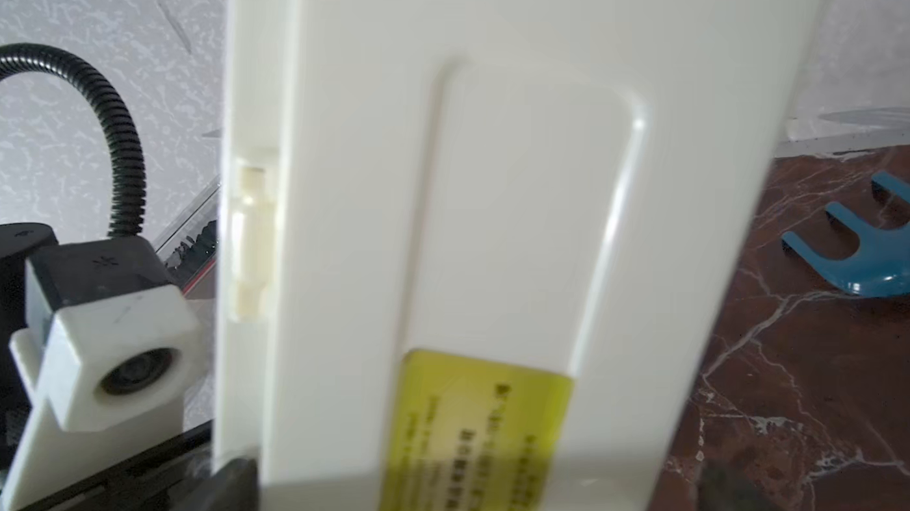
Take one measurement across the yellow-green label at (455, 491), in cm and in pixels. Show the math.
Real size ≈ 3.0 cm
Edge pixels: (385, 479), (538, 507)
Apparent size = √((538 − 385)² + (507 − 479)²) = 156 px
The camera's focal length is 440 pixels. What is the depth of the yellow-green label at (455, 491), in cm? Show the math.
Distance = focal length × real size ÷ apparent size = 440 × 3.0 ÷ 156 = 8.5 cm
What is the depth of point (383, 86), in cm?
6.3
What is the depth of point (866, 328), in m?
0.267
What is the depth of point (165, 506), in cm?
15.5
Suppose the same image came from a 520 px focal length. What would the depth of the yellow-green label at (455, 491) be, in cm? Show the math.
Distance = focal length × real size ÷ apparent size = 520 × 3.0 ÷ 156 = 10.0 cm
